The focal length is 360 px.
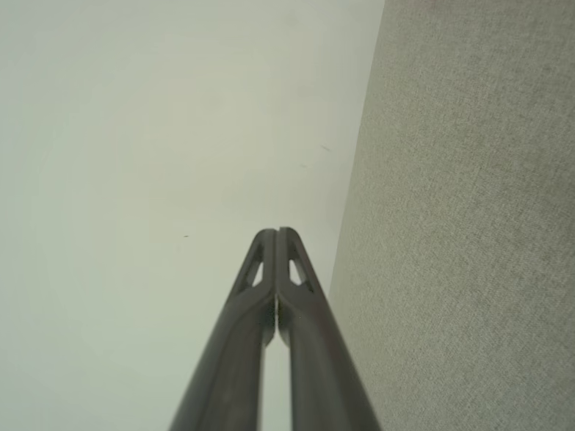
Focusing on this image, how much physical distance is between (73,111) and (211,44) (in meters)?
0.24

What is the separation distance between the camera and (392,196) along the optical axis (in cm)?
31.6

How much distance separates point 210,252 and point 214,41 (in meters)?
0.35

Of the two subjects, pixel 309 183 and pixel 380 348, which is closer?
pixel 380 348

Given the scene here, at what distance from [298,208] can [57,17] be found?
17.65 inches

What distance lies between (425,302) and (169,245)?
0.52m

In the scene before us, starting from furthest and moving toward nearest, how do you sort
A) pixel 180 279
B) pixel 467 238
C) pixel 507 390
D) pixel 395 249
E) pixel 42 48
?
1. pixel 180 279
2. pixel 42 48
3. pixel 395 249
4. pixel 467 238
5. pixel 507 390

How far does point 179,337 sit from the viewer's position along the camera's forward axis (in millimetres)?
693

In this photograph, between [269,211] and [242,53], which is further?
[269,211]

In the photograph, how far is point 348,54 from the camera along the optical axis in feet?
1.77

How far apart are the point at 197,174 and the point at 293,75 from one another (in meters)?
0.22

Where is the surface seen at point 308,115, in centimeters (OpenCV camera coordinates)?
(3.1, -15.7, 57.5)

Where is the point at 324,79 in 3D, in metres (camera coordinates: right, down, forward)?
(0.054, -0.205, 0.553)

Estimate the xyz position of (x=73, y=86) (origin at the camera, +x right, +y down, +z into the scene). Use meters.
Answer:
(-0.320, -0.192, 0.540)

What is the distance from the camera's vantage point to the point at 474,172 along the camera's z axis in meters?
0.20

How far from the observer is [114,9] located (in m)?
0.50

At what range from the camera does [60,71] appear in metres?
0.53

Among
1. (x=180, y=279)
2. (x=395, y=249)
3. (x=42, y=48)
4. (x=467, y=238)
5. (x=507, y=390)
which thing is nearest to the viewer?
(x=507, y=390)

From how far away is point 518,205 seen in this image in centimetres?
16.9

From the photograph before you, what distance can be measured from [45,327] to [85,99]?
0.43 metres

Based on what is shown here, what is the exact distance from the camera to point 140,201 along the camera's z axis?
625 millimetres

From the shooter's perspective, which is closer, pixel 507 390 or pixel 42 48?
pixel 507 390

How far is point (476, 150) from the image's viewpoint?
201 mm
